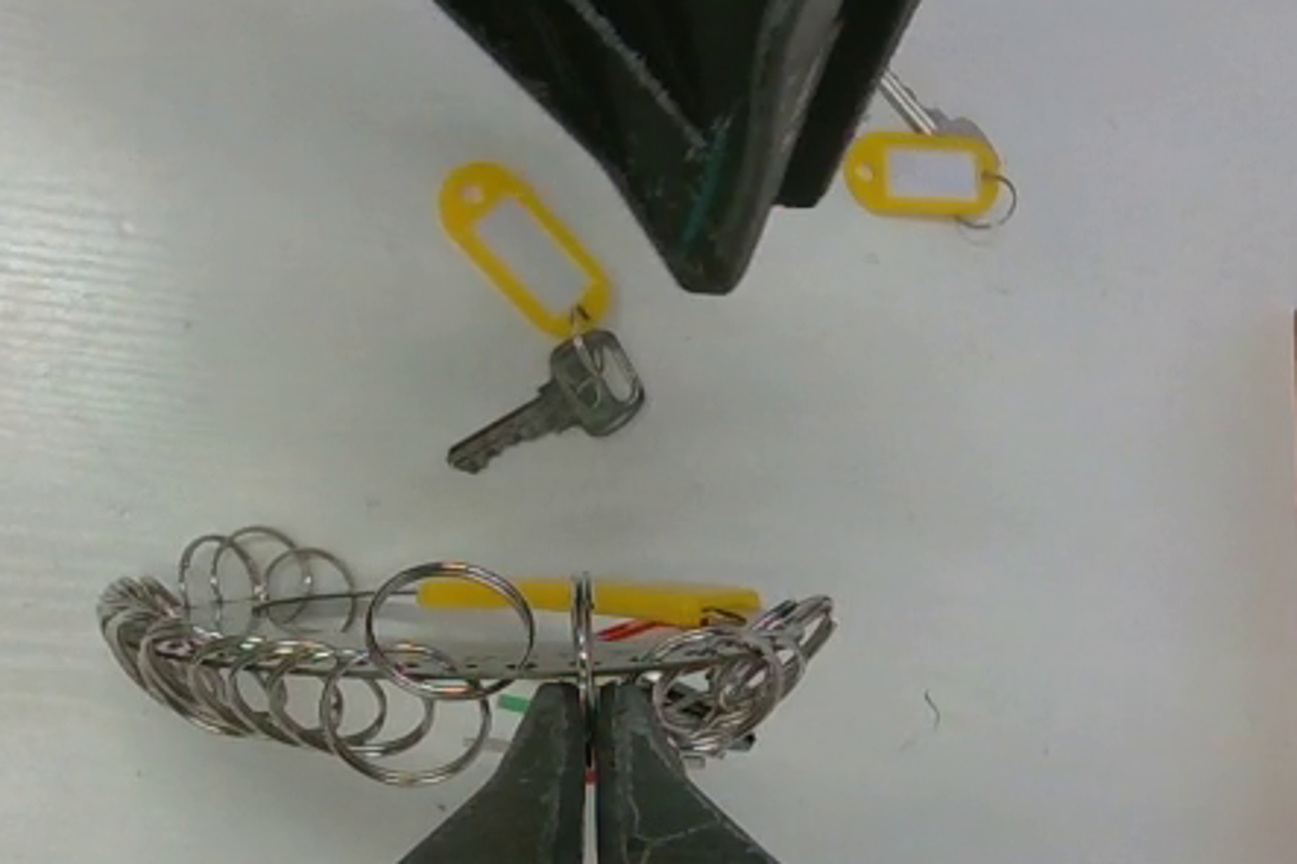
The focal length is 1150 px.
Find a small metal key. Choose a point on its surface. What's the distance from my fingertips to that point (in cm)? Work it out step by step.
Where the fingertips would meet: pixel (594, 704), depth: about 14.9 cm
Small metal key: pixel (592, 393), depth: about 27.8 cm
Forward = object depth - fingertip depth = 27.8 - 14.9 = 12.9 cm
Right of the fingertips: about -0.2 cm
Down from the fingertips: about -6.1 cm
Straight-line distance = sqrt(forward^2 + right^2 + down^2) = sqrt(12.9^2 + (-0.2)^2 + (-6.1)^2) = 14.3 cm
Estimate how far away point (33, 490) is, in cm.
23.4
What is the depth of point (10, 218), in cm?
23.6
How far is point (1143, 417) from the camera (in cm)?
34.3
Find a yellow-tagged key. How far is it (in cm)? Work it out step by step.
Location: (906, 174)
Edges: (922, 136), (922, 215)
Span in pixels = 215 - 136 = 79 px
Physical span: about 2.3 cm
Depth = focal length * physical span / span in pixels = 1150 * 2.3 / 79 = 33.5 cm
